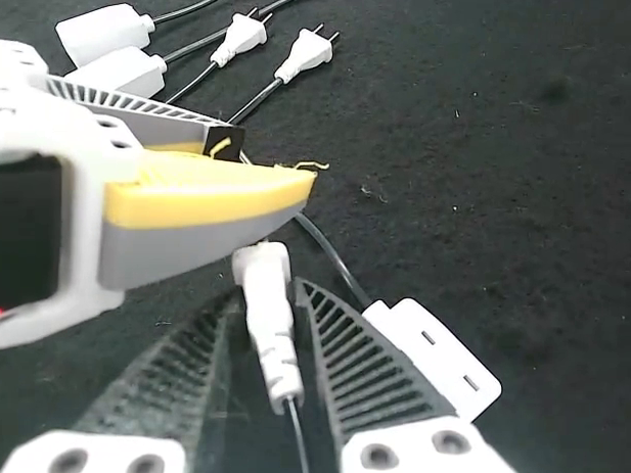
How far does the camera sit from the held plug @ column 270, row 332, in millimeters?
About 114 mm.
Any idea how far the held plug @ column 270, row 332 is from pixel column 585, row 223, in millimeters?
About 181 mm.
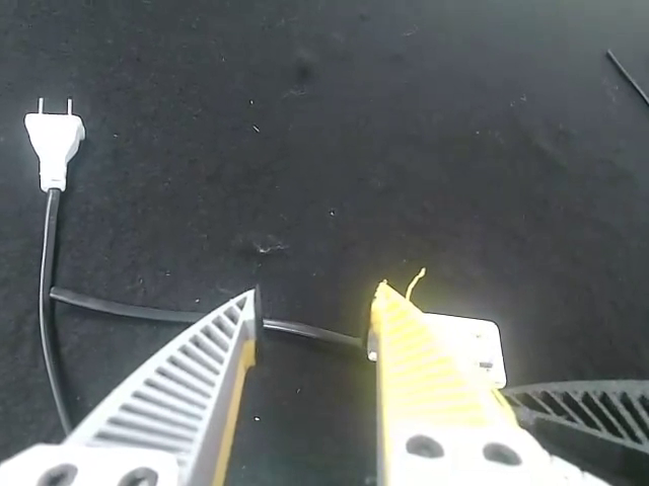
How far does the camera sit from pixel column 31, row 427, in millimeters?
About 164 mm.
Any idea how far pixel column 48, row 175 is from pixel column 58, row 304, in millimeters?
About 62 mm.
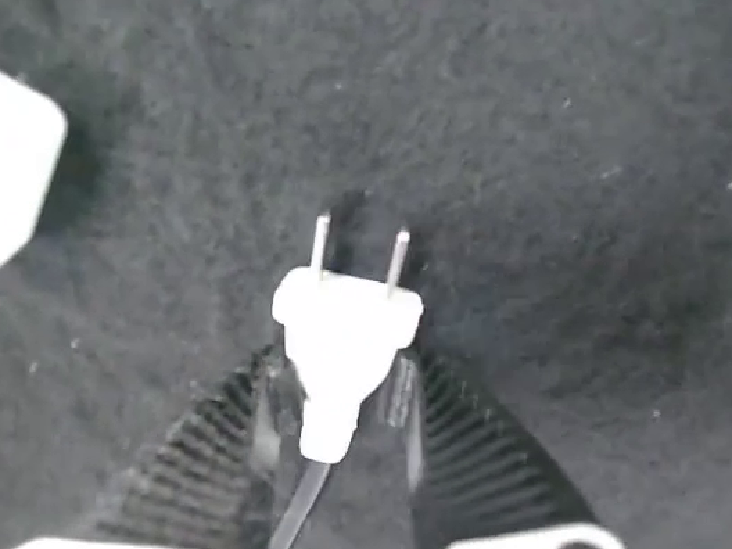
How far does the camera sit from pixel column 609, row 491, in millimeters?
About 132 mm.
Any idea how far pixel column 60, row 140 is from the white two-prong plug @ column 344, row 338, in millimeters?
About 56 mm.
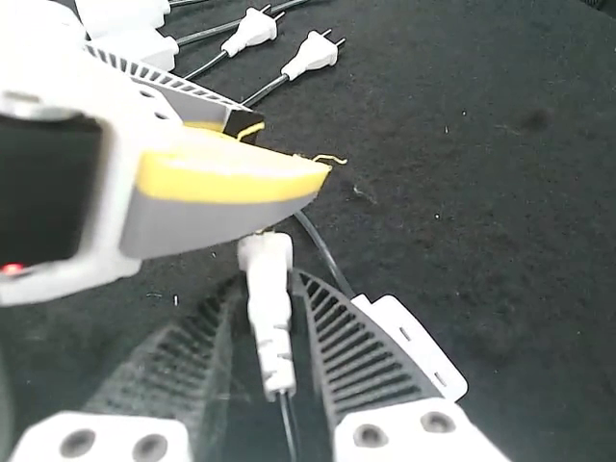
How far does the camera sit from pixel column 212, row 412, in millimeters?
About 85 mm.
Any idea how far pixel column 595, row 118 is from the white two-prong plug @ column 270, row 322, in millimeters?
About 276 mm.
